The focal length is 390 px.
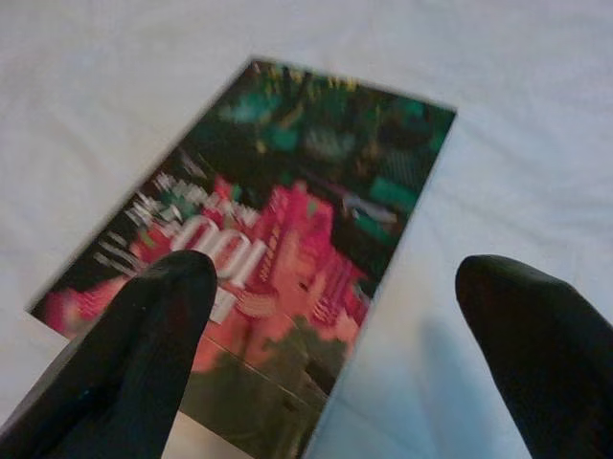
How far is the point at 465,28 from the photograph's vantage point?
0.280 m

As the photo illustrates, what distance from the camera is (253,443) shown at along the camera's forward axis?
0.140m

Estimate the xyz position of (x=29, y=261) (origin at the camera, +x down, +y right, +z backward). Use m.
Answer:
(0.016, -0.143, -0.199)

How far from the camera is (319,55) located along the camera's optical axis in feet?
0.912

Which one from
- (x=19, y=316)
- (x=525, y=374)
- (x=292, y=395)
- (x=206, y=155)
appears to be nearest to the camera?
(x=525, y=374)

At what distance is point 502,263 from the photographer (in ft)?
0.295

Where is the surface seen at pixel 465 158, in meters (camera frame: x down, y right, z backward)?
(-0.039, 0.083, -0.210)

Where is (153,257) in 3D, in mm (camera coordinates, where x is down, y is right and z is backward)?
(13, -74, -186)

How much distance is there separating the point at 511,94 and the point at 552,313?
0.210 m

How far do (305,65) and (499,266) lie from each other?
0.227 m

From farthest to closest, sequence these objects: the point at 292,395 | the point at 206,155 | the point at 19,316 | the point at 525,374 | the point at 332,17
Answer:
the point at 332,17
the point at 206,155
the point at 19,316
the point at 292,395
the point at 525,374

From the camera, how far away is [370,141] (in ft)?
0.707

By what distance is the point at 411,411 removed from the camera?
0.472 ft

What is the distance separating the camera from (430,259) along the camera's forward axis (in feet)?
0.579

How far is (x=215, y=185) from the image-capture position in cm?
20.7

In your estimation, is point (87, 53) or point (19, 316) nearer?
point (19, 316)

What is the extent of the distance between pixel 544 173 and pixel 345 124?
107 millimetres

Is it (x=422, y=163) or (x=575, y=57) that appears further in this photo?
(x=575, y=57)

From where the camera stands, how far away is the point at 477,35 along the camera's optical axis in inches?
10.76

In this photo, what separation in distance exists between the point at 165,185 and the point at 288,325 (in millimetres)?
106

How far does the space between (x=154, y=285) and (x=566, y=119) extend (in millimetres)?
238

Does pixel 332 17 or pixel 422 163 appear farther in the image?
pixel 332 17

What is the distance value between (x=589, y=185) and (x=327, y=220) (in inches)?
5.17
